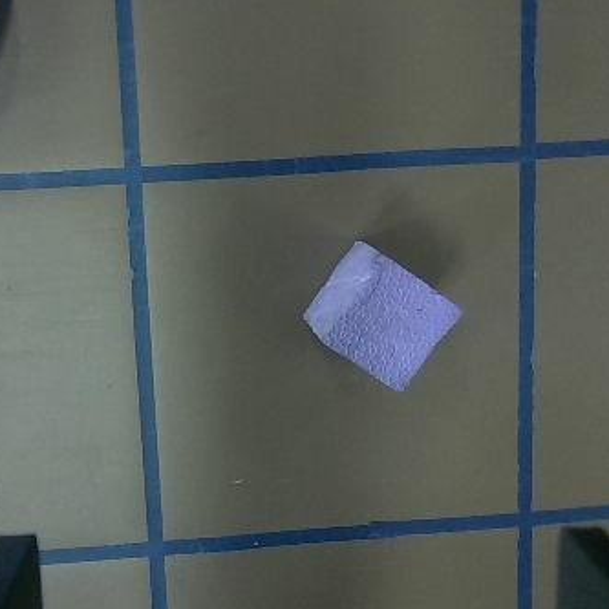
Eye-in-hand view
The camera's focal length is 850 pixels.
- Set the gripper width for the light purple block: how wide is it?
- Close to 2.9 inches.
